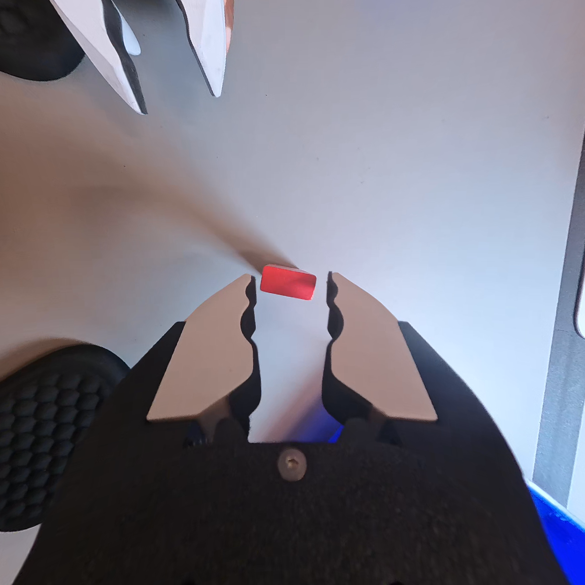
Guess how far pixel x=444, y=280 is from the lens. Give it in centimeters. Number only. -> 23.5
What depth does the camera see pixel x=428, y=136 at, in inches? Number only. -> 8.5
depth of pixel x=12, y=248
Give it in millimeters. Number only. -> 206
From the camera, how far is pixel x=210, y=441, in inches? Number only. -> 2.6
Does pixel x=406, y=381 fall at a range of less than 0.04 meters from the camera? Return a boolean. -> false
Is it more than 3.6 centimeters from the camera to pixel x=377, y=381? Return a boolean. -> true
